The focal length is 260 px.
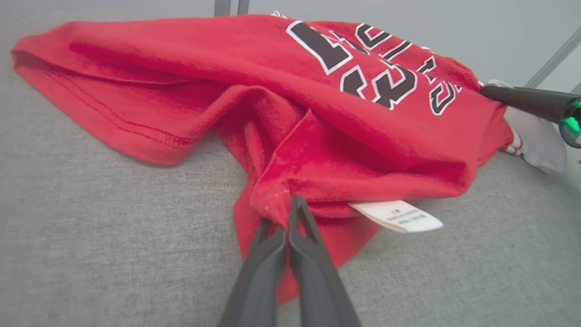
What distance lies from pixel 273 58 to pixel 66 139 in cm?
11.8

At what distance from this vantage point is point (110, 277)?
98 millimetres

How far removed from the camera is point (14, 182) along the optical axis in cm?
11.0

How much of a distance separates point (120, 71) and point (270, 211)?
0.136 metres

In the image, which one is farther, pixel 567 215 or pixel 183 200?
pixel 567 215

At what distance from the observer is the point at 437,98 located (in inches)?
8.28

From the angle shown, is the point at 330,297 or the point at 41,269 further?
the point at 41,269

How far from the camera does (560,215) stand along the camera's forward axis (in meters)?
0.195

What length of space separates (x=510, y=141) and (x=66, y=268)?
0.312 meters

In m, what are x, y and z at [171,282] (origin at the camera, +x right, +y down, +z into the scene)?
(-0.048, 0.048, 0.104)

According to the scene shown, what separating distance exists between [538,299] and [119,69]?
0.281 metres

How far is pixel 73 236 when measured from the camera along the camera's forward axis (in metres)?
0.103

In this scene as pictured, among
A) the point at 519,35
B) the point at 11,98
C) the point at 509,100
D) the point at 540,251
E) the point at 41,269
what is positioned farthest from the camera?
the point at 519,35

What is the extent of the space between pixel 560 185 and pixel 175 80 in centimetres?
32.3

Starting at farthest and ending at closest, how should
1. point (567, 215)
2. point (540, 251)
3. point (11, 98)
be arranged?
point (567, 215) → point (540, 251) → point (11, 98)

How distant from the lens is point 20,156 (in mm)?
118

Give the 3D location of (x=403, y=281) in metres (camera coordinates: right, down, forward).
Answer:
(0.057, 0.059, 0.127)

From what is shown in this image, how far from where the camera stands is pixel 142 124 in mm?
142

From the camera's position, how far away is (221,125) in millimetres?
159

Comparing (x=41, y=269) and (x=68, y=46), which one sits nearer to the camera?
(x=41, y=269)

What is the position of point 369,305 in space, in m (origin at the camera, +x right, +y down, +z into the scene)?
(0.037, 0.066, 0.116)

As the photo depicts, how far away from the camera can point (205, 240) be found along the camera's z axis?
11.9cm

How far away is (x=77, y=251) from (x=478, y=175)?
0.250 m
